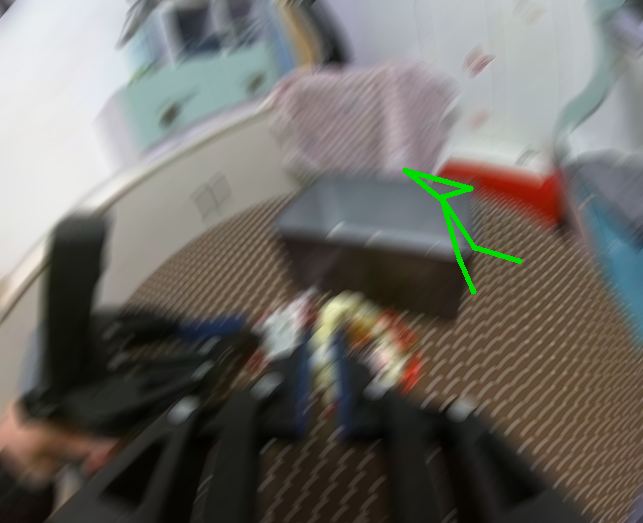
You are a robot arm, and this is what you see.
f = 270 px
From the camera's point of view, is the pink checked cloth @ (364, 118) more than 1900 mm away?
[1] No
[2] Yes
[1] No
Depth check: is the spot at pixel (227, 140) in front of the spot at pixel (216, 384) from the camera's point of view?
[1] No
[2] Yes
[1] No
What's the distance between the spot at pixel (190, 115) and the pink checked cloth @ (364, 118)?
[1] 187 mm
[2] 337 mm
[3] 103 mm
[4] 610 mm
[4] 610 mm
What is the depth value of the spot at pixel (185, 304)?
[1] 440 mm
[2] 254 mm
[2] 254 mm
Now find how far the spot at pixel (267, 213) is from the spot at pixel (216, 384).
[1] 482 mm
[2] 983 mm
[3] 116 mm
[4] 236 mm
[4] 236 mm
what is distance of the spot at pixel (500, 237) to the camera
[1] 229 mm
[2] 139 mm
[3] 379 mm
[1] 229 mm
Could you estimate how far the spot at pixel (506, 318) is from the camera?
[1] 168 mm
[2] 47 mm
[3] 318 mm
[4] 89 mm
[1] 168 mm
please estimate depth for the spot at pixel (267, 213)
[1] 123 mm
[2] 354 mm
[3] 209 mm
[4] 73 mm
[2] 354 mm
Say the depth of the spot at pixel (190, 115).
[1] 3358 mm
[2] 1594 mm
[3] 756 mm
[3] 756 mm
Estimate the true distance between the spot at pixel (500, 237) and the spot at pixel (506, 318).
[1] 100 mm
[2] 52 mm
[1] 100 mm
